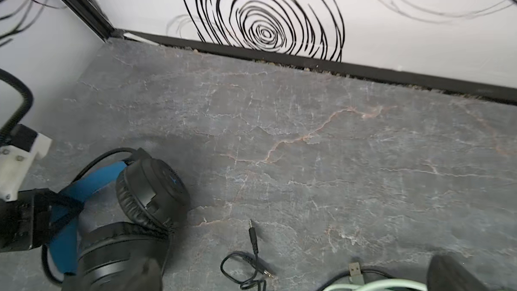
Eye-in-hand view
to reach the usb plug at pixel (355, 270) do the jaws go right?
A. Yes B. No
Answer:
A.
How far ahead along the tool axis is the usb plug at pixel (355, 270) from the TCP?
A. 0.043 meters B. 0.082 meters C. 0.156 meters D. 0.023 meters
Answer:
C.
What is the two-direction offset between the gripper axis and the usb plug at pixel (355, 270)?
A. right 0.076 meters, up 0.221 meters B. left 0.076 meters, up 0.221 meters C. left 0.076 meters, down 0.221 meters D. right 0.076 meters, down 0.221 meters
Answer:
D.
